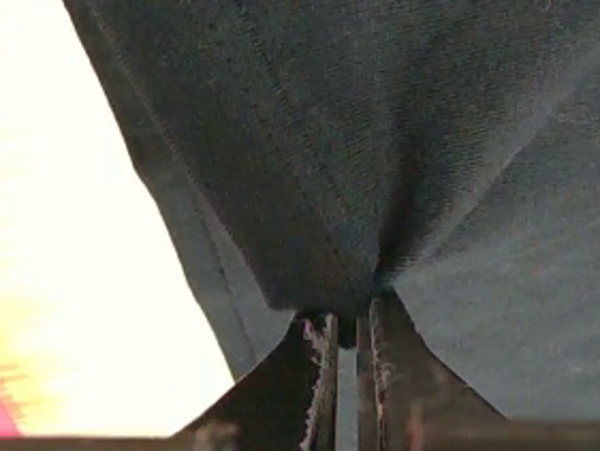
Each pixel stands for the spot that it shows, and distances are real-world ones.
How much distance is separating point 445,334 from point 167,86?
0.335ft

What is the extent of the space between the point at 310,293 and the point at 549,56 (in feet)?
0.222

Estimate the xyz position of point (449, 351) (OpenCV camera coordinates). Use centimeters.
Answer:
(3.9, 3.3, 21.8)

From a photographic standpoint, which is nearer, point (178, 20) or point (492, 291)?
point (178, 20)

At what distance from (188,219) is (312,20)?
52 mm

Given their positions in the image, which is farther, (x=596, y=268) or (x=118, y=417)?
(x=118, y=417)

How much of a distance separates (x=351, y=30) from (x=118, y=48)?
40 mm

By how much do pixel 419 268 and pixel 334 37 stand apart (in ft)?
0.212

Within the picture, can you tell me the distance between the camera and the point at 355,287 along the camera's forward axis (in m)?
0.174

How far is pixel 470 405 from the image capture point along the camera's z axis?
0.089 metres

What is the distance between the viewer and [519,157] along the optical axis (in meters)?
0.170

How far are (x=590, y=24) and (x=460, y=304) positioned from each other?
8.2 centimetres

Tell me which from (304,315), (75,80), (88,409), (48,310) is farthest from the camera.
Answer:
(88,409)

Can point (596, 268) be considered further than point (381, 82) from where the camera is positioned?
Yes

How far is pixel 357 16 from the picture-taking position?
0.471ft

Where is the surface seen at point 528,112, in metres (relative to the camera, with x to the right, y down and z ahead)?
(0.044, -0.022, 0.158)

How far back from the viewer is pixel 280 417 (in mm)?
87

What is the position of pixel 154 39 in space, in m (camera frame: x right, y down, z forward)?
(-0.024, -0.031, 0.142)

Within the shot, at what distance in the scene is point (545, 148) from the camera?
0.555ft

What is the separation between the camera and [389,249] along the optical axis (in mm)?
179

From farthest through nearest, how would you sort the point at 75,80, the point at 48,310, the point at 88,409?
the point at 88,409 → the point at 48,310 → the point at 75,80

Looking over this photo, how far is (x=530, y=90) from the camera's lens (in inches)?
6.07

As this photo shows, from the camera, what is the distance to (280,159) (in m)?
0.161
